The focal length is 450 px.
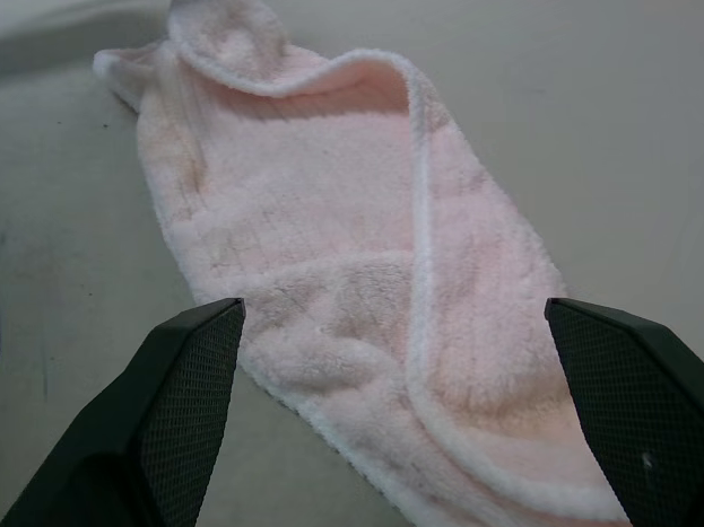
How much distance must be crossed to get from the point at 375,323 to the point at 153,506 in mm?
115

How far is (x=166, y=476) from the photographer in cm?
6.3

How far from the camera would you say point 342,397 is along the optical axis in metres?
0.154

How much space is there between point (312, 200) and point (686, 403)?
0.170m

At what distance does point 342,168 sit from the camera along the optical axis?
22.5cm

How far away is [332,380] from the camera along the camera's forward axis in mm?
156

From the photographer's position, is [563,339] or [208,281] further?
[208,281]

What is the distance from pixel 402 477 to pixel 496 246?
97 mm

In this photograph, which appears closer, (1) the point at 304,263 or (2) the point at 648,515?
(2) the point at 648,515

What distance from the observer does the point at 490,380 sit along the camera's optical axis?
0.146 m

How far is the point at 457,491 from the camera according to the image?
13.4 cm

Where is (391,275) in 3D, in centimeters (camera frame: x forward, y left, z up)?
(17.6, -1.6, -0.5)

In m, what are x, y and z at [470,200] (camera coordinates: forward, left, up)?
(0.199, -0.053, 0.028)

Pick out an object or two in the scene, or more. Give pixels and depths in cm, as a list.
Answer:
- towel (331, 254): 18.6 cm

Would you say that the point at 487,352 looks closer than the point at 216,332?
No

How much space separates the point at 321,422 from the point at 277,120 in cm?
16.5

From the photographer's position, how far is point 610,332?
78 millimetres

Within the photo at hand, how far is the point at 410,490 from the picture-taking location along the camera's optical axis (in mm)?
140
